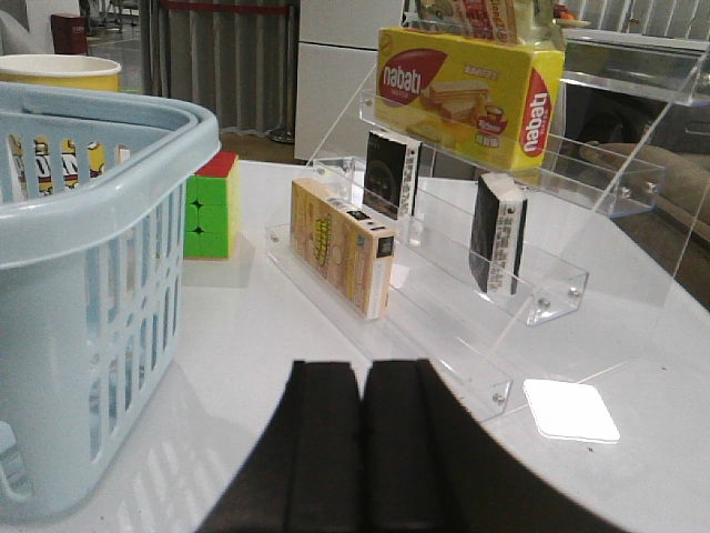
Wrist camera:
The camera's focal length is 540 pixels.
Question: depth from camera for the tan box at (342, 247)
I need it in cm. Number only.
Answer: 49.1

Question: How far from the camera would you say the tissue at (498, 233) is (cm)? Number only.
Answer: 37.4

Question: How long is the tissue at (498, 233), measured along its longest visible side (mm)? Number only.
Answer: 83

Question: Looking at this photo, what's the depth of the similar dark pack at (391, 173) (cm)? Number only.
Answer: 49.9

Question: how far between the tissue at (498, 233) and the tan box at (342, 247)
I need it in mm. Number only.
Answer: 160

